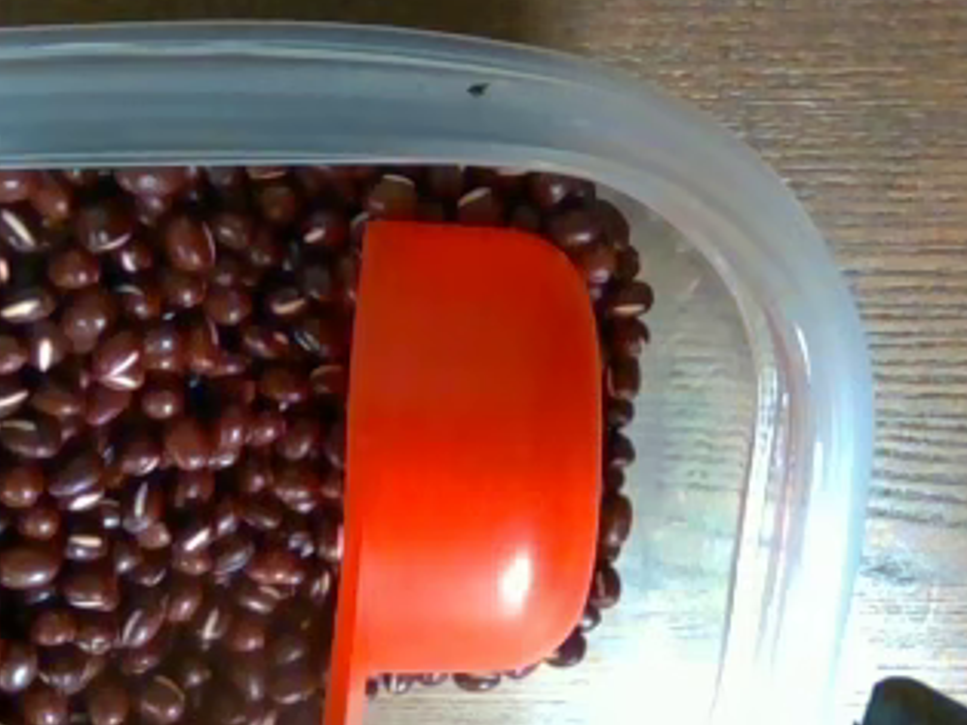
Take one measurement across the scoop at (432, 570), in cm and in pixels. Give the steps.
True size ≈ 2.9 cm
Edge pixels: (340, 562), (588, 586)
Apparent size = √((588 - 340)² + (586 - 562)²) = 249 px
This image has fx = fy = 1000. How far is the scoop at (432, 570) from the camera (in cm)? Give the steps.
Depth = focal length · true size / apparent size = 1000 · 2.9 / 249 = 11.6 cm
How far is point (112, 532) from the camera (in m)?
0.133
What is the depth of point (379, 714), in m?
0.213
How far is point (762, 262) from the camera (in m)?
0.096
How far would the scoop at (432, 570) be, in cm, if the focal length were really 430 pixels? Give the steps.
Depth = focal length · true size / apparent size = 430 · 2.9 / 249 = 5.0 cm
